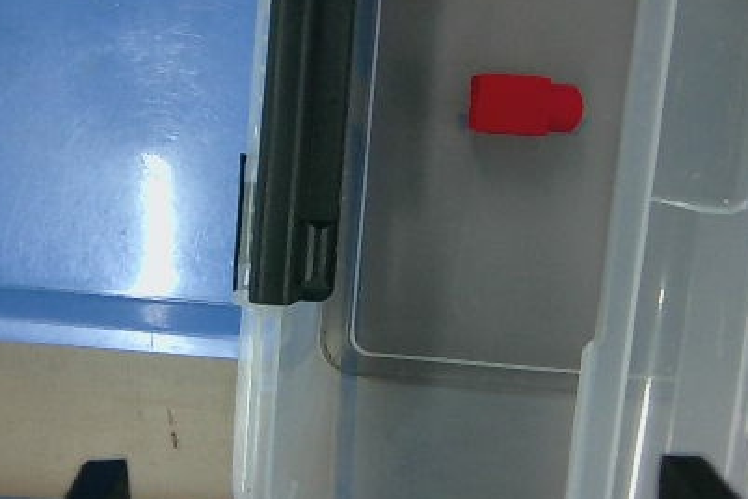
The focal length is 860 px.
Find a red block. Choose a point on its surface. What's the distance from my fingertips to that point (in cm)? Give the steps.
Where the fingertips would meet: pixel (398, 465), depth ≈ 16.0 cm
Red block: pixel (507, 105), depth ≈ 45.4 cm
Forward = object depth - fingertip depth = 45.4 - 16.0 = 29.4 cm
Right of the fingertips ≈ 7.9 cm
Down from the fingertips ≈ -8.3 cm
Straight-line distance = √(forward² + right² + down²) = √(29.4² + 7.9² + (-8.3)²) = 31.6 cm
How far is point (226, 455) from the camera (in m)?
0.505
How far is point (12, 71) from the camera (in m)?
0.495
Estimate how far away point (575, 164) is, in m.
0.490
